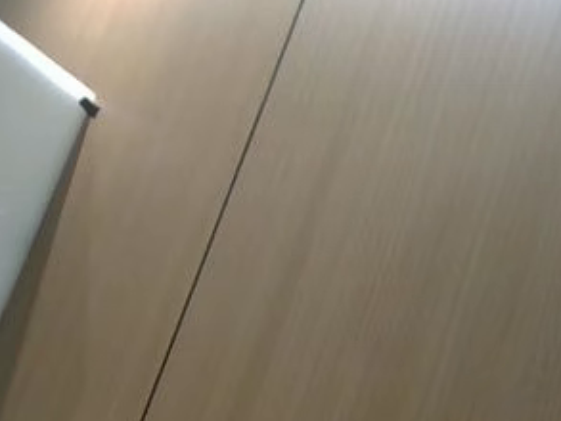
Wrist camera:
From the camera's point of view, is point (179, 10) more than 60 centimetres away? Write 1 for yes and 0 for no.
1

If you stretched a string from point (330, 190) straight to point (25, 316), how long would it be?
44.8 centimetres

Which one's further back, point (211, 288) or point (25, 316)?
Point (25, 316)

